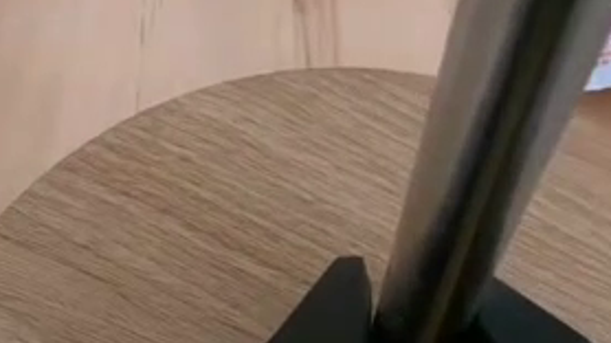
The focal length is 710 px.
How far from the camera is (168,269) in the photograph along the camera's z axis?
11.2 cm

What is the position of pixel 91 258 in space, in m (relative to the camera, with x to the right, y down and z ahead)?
(-0.033, 0.014, 0.114)

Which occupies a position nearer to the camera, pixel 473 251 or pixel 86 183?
pixel 473 251

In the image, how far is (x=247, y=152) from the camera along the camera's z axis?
128mm

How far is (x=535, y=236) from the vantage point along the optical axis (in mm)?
123

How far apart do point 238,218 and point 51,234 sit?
0.030 metres

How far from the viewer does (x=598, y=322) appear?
0.114 m

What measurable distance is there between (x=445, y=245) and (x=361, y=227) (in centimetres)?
4.4

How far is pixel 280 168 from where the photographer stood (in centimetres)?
12.6

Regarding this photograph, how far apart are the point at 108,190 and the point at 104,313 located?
0.072 feet

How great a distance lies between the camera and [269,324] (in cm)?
10.5

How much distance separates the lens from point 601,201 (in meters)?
0.129

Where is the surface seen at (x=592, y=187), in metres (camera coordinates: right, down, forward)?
(0.054, 0.003, 0.131)

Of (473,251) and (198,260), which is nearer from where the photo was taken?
(473,251)

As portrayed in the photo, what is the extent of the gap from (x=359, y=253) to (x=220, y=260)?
2.2 cm

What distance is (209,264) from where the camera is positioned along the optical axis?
112 mm

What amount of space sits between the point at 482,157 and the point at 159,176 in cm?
7.0

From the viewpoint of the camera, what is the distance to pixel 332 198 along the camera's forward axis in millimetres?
122

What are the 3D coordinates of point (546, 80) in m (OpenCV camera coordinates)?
(0.020, -0.008, 0.059)
